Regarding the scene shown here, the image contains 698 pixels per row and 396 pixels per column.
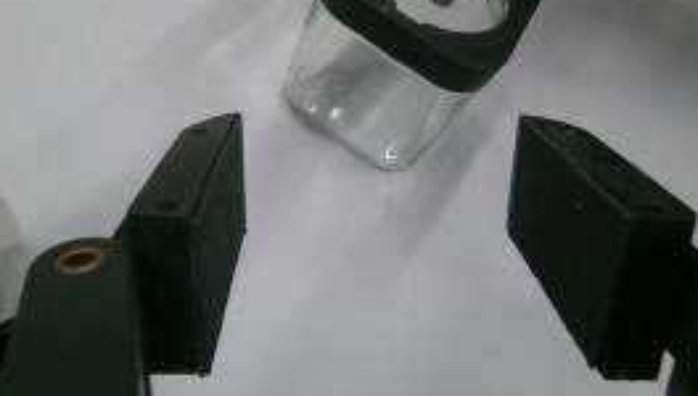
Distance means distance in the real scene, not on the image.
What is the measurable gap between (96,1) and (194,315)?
22.8 cm

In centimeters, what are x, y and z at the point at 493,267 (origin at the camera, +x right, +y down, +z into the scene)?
(6.2, 3.0, 25.5)

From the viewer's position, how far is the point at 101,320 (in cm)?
6.1

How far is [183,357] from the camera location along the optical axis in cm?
7.8

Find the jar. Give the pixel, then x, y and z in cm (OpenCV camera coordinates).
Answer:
[405, 38], at (1.9, -5.4, 19.2)

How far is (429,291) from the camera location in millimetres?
241

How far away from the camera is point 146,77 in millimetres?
244

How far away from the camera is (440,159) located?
273mm

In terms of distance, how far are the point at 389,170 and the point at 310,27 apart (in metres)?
0.075

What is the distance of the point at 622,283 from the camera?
0.254ft

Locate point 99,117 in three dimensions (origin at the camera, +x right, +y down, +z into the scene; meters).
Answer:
(-0.103, -0.033, 0.229)

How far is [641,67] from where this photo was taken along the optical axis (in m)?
0.351

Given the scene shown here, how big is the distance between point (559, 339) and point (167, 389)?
15.8 cm

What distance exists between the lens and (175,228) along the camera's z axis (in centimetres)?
7.2

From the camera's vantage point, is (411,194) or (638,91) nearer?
(411,194)

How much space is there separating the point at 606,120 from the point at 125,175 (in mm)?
253

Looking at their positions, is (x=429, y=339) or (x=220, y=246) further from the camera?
(x=429, y=339)

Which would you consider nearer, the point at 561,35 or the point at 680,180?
the point at 680,180
